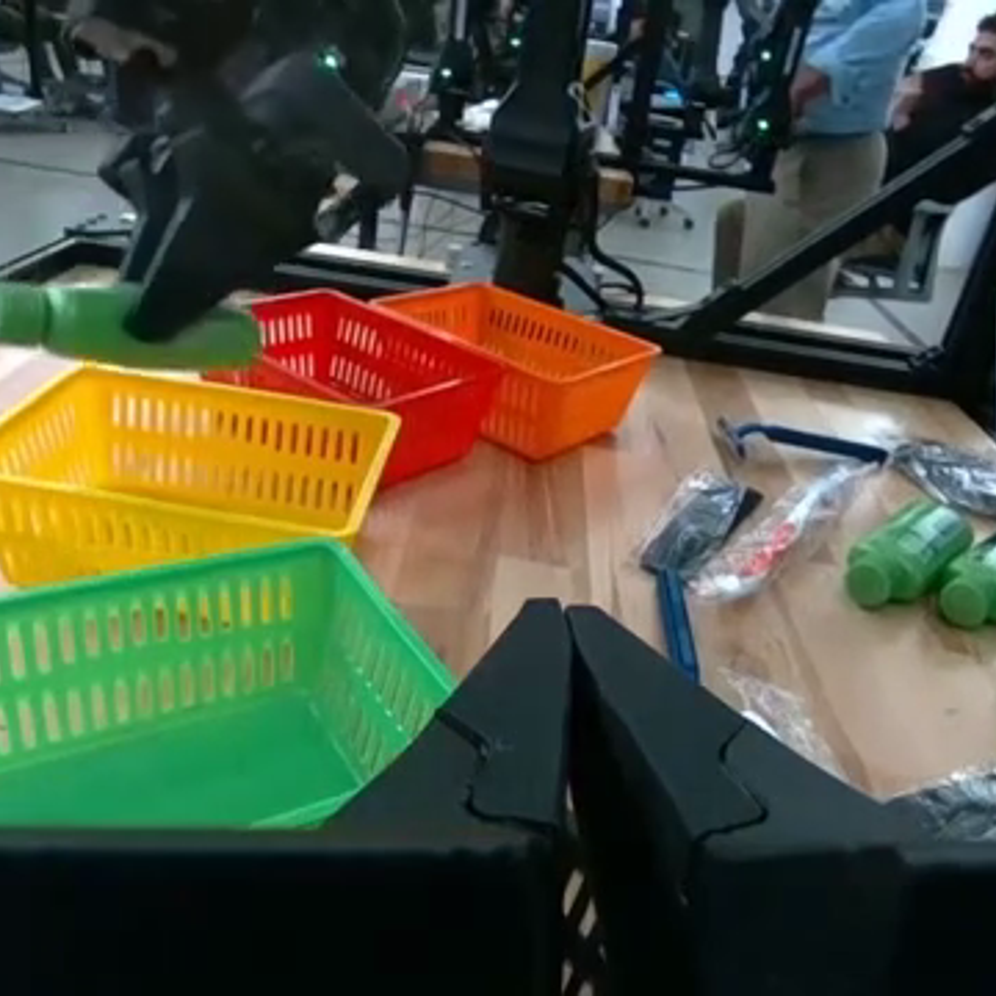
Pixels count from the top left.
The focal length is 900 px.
(1) In this image, is the green mini bottle at (x=900, y=557) narrower than 3 inches?
Solution: Yes.
(2) Give the depth of the green mini bottle at (x=900, y=557) relative to the camera. Give it in inches. Use a full sentence.
Solution: The camera is separated from the green mini bottle at (x=900, y=557) by 18.7 inches.
(3) What's the distance to the blue handle at (x=673, y=607) from the camera position? Give it in inches. Use a full sentence.
Solution: In camera coordinates, the blue handle at (x=673, y=607) has a depth of 17.5 inches.
